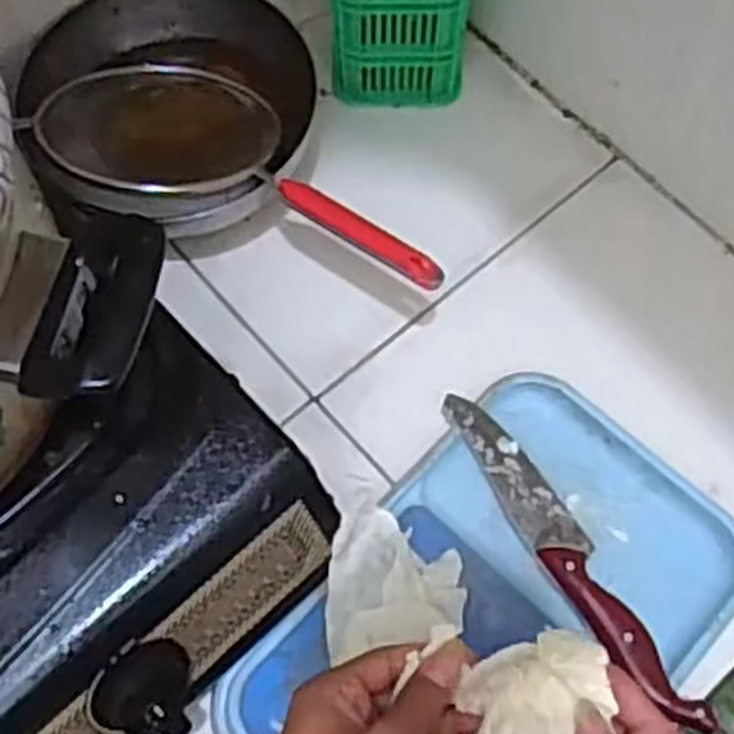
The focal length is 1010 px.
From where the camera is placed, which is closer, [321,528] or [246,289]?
[321,528]

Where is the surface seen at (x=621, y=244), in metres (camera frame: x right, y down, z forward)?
(0.183, -0.088, 0.720)

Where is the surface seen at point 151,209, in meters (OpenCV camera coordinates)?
(-0.135, -0.099, 0.637)

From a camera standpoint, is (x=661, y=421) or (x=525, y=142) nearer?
(x=661, y=421)

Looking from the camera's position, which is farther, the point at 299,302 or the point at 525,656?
the point at 299,302

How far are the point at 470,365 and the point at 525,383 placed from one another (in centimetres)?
4.3

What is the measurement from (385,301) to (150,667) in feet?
0.962

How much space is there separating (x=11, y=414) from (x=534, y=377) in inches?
13.50

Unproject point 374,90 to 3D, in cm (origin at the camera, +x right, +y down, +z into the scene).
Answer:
(0.6, -20.6, 74.7)

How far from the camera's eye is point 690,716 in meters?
0.565

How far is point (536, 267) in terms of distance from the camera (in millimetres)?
708

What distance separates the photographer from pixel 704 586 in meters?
0.612

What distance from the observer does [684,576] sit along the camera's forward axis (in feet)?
2.023

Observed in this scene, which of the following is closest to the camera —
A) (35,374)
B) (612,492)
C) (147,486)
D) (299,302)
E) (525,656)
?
(35,374)

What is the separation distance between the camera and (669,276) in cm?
71.2

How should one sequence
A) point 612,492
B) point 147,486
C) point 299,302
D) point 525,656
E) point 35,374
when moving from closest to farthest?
point 35,374
point 525,656
point 147,486
point 612,492
point 299,302

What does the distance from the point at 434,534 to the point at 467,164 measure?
0.315m

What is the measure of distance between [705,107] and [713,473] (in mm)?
240

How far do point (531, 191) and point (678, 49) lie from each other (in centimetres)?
17.3

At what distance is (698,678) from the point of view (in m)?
0.606

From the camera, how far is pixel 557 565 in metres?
0.600

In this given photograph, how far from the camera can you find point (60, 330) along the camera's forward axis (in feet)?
1.332

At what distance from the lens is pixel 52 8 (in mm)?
679
